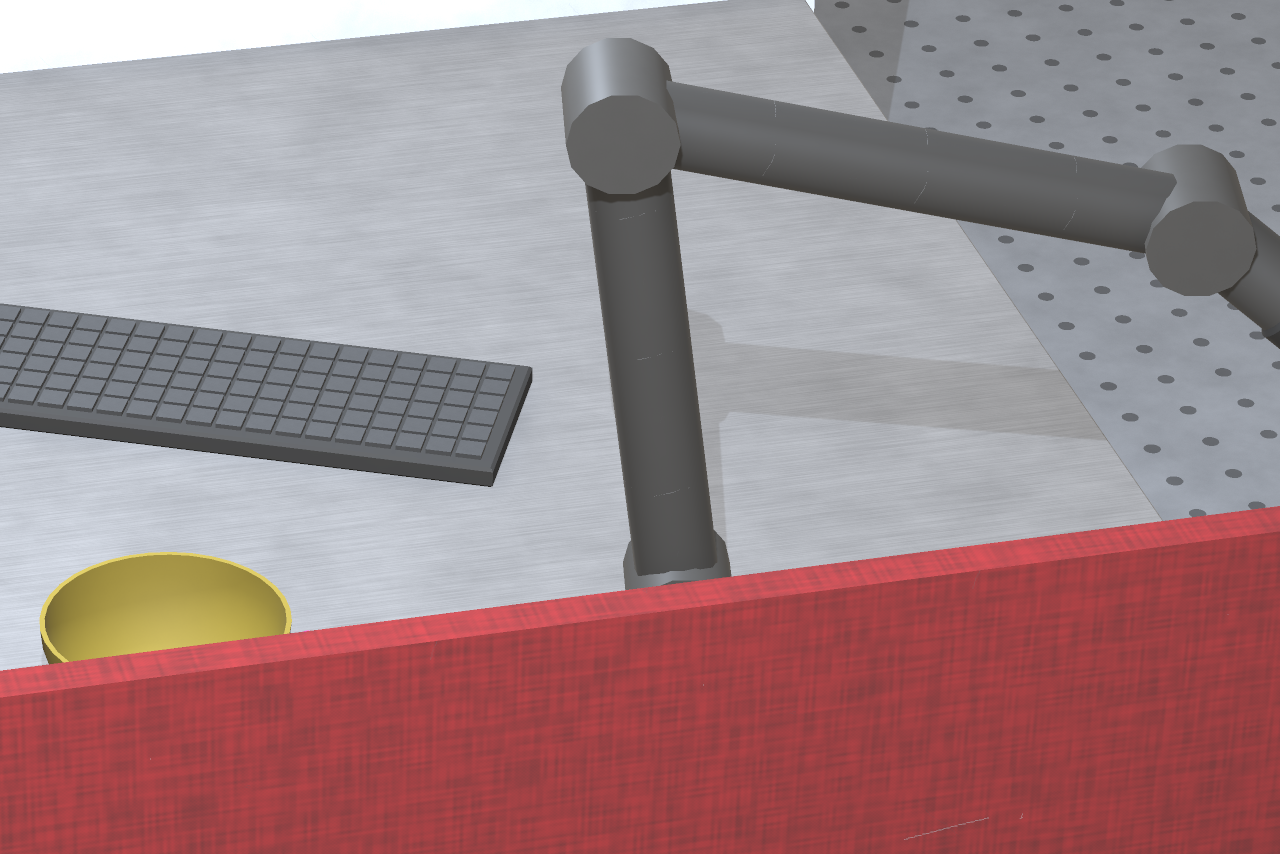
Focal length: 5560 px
Identify whichever of pixel (322, 793) and pixel (77, 420) lies farther from the camera. Answer: Pixel (77, 420).
Tell me how far into the scene pixel (689, 440) sits, measured from the camera. Answer: 3.05 m.
Is the camera more than 7 m away from the keyboard near (257, 395)? Answer: No.
What's the spatial distance between pixel (705, 390) and pixel (322, 793)? Answer: 1.17 m.
